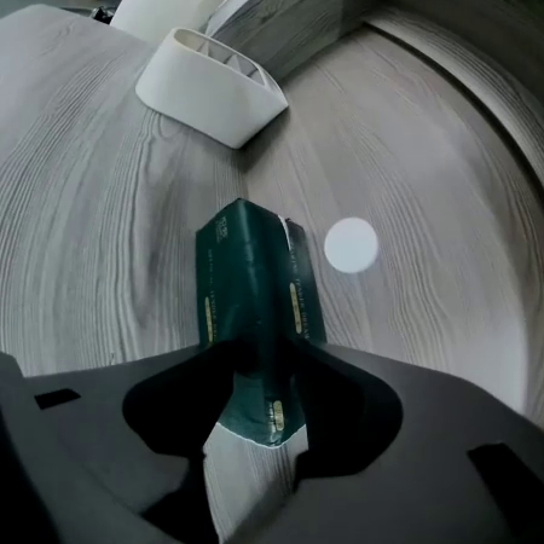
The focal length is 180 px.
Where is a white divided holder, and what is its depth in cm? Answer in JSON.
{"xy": [213, 85], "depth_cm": 16.0}
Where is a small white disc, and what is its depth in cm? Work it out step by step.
Pixel: (352, 244)
Edges: (326, 258), (376, 233)
Apparent span = √((376 − 326)² + (258 − 233)²) = 56 px
Real span ≈ 4.8 cm
Distance from the camera = focal length × real span / apparent span = 180 × 4.8 / 56 = 15.4 cm
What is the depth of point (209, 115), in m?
0.19
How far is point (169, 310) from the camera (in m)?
0.13
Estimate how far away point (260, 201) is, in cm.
22.6
